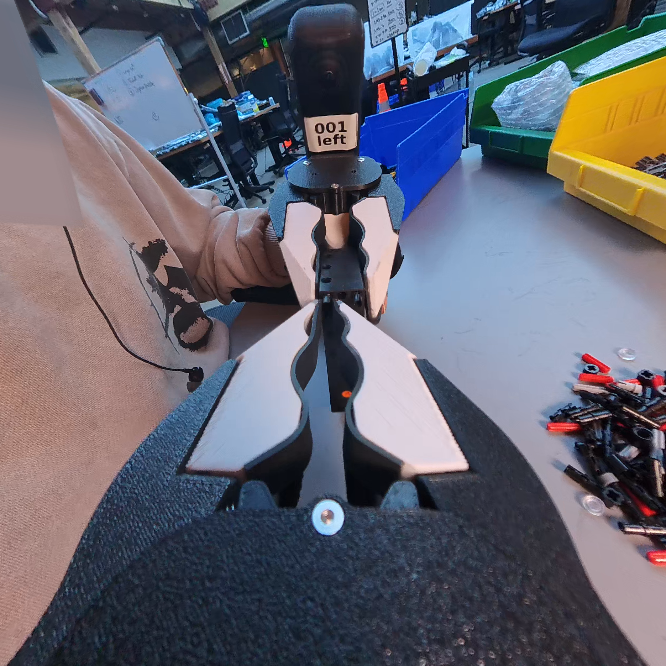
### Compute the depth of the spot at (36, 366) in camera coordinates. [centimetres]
16.0 centimetres

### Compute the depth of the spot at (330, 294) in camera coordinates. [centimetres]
15.5 centimetres

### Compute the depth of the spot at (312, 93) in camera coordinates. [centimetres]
18.8 centimetres

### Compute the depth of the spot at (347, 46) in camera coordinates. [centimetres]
16.4 centimetres

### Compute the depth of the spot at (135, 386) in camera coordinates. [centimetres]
20.7 centimetres

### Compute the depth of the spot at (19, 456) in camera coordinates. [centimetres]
14.4 centimetres

